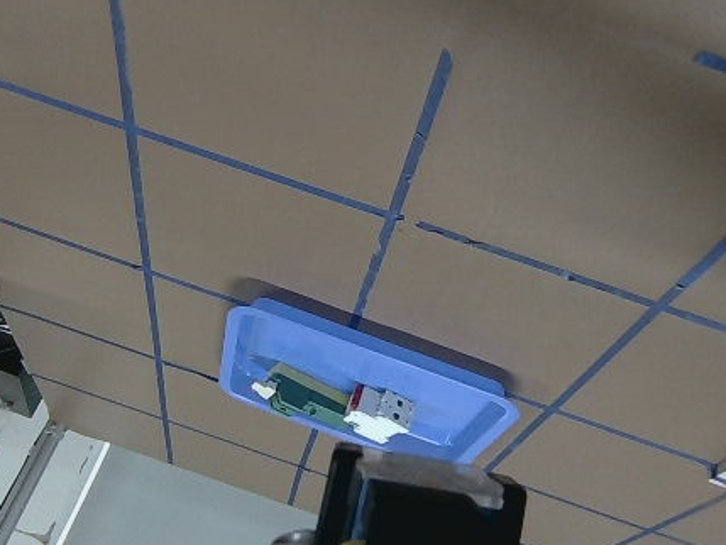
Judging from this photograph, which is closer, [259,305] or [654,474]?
[259,305]

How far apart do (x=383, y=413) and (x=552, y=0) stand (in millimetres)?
580

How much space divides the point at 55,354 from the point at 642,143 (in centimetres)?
93.9

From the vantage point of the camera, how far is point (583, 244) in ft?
2.078

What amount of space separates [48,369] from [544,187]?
0.933m

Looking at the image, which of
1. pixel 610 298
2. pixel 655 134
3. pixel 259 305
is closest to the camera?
pixel 655 134

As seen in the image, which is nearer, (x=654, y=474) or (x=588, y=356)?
(x=588, y=356)

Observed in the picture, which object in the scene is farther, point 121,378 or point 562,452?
point 121,378

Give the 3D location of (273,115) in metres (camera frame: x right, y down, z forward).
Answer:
(-0.070, -0.122, 0.609)

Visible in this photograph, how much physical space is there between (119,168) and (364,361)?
35.1cm

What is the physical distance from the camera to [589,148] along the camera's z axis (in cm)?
54.8

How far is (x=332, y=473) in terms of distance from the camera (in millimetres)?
193

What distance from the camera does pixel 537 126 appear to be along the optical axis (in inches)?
21.47

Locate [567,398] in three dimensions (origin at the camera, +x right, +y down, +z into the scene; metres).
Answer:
(0.220, 0.136, 0.846)

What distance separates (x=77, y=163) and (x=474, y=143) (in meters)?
0.387

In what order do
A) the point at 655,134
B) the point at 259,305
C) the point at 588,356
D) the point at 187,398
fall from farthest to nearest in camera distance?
the point at 187,398
the point at 259,305
the point at 588,356
the point at 655,134

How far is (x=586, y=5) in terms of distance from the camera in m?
0.461

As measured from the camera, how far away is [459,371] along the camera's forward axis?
849mm

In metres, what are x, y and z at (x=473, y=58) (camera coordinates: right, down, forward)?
(0.071, -0.139, 0.513)

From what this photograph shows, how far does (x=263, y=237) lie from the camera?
0.753m

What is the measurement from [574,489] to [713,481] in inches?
7.51

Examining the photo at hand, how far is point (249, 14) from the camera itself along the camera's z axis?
0.534m

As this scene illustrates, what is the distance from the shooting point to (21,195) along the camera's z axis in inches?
31.97
